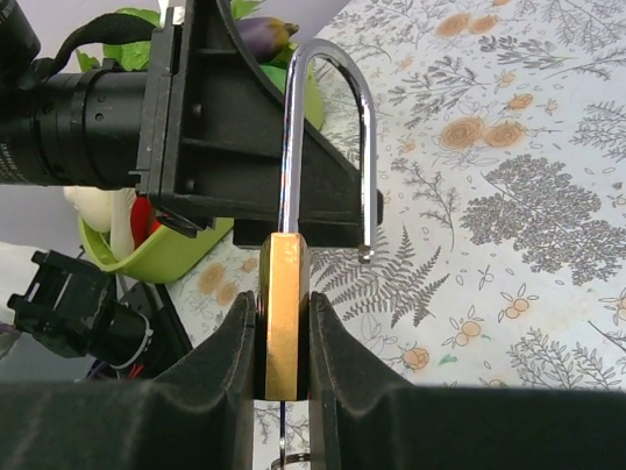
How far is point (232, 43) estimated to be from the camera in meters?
0.175

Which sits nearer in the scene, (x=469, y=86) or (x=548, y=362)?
(x=548, y=362)

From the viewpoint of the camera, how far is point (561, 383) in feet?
0.907

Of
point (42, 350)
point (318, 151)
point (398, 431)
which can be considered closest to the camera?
point (398, 431)

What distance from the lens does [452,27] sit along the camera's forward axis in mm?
541

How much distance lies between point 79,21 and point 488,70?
52.3cm

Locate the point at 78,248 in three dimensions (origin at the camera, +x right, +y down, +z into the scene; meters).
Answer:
(-0.391, 0.022, 0.739)

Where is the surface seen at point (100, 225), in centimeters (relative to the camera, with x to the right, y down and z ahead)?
(-26.6, -1.2, 55.7)

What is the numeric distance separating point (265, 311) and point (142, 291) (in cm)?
49.0

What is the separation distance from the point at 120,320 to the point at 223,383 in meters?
0.439

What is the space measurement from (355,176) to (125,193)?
0.390m

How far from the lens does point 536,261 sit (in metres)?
0.328

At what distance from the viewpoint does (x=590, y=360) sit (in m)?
0.276

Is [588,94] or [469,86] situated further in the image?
[469,86]

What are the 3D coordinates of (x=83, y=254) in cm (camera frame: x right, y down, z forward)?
(-37.9, 3.2, 73.2)

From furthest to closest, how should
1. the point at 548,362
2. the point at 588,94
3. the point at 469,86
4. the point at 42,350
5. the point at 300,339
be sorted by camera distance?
the point at 42,350 > the point at 469,86 > the point at 588,94 > the point at 548,362 > the point at 300,339

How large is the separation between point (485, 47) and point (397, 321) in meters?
0.316

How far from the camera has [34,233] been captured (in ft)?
2.275

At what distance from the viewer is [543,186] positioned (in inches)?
14.11

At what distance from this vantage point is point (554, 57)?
42.8cm

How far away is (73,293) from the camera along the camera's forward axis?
1.372ft

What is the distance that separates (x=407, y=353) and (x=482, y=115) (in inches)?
9.34

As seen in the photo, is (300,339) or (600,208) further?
(600,208)
